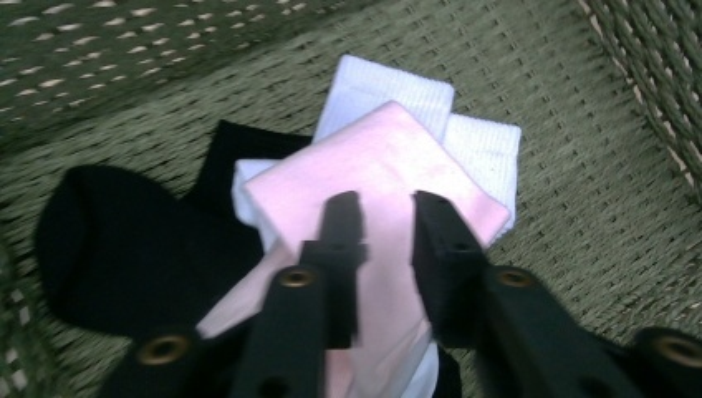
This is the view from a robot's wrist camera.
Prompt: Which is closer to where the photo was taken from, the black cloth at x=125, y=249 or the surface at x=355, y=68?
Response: The black cloth at x=125, y=249.

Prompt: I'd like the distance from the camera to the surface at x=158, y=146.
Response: 19.6 cm.

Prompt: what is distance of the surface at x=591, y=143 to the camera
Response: 23.4 cm.

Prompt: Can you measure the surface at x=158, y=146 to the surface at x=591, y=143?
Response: 26.7 cm.

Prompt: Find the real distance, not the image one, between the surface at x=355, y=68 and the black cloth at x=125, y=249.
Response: 15.6 cm.

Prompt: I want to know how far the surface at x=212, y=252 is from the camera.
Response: 17.6 cm.

